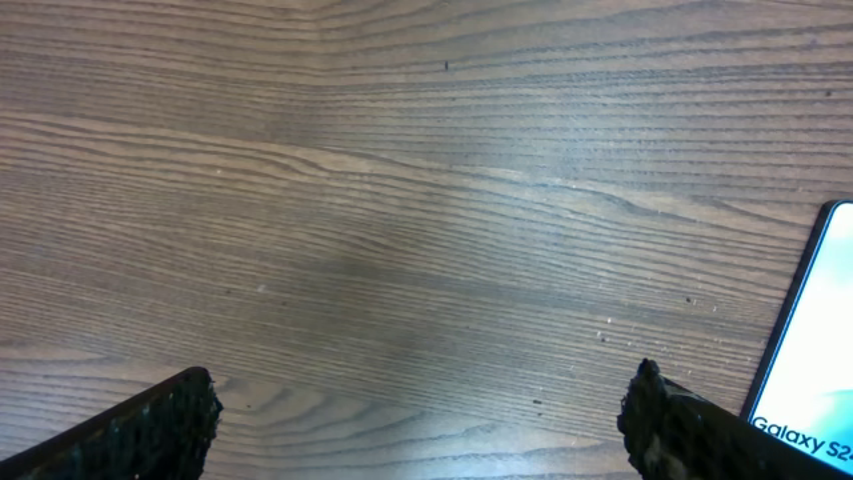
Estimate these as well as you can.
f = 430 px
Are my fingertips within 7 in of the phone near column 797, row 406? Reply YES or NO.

NO

